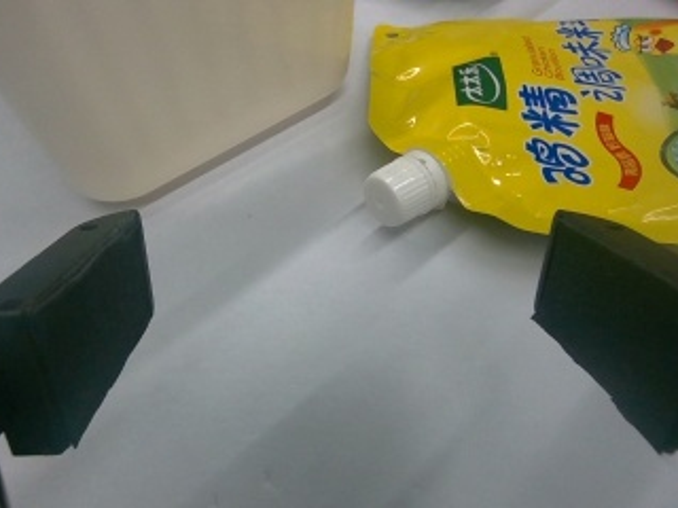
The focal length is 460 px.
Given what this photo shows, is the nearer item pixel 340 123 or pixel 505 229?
pixel 505 229

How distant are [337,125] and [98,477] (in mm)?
158

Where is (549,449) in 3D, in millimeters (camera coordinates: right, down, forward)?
(54, 50, 121)

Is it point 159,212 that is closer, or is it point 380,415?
point 380,415

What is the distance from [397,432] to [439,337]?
0.104 ft

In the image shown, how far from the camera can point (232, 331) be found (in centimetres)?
14.4

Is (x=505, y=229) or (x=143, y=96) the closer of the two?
(x=143, y=96)

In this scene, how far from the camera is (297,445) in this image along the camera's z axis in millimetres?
123

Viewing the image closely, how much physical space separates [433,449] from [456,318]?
4.1cm

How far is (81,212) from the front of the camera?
0.178 meters

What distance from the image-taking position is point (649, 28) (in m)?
0.204

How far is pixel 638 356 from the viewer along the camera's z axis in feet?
0.244

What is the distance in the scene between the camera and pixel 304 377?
13.4 centimetres

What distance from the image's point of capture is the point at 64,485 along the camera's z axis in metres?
0.117

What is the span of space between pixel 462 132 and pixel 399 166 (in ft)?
0.119

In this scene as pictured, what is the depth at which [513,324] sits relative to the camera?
142 mm

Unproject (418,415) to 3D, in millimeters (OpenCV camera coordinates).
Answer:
(22, 44, 127)

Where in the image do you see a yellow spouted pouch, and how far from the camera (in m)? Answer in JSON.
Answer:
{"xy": [585, 117], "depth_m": 0.178}
